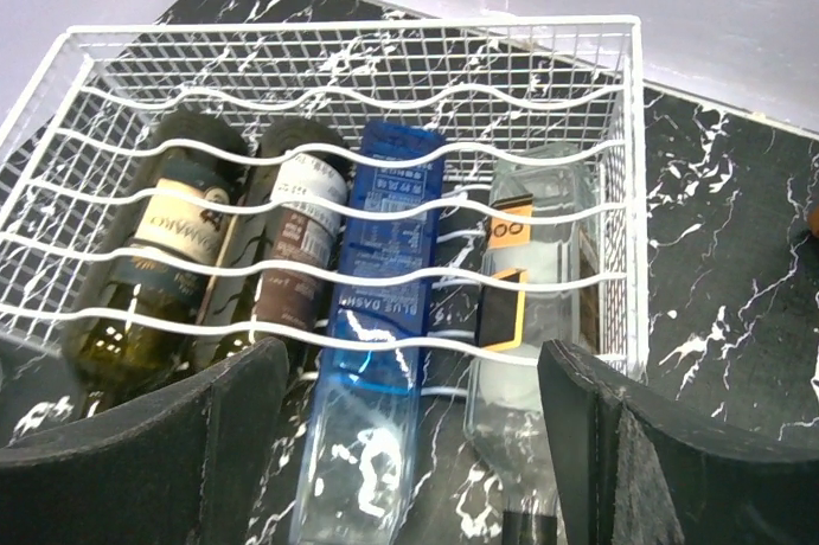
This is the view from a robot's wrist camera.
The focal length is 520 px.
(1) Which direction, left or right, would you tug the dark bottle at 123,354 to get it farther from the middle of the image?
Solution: left
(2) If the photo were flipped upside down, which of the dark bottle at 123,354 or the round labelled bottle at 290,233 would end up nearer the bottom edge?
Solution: the round labelled bottle
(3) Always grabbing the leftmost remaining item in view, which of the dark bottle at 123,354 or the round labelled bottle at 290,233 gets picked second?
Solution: the round labelled bottle
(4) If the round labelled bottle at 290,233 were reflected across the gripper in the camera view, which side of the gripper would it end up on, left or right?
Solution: right
